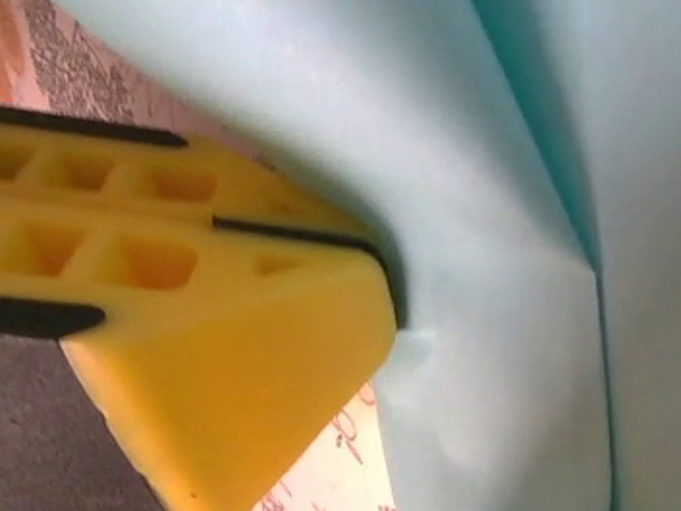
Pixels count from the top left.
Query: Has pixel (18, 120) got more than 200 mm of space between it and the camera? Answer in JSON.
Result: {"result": false}
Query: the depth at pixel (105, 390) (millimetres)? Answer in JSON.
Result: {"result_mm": 77}
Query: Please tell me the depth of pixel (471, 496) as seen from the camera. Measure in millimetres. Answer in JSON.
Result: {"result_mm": 89}
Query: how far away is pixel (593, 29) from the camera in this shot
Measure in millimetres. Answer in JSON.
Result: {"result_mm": 65}
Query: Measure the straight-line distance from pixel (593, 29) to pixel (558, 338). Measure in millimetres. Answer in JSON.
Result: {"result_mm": 30}
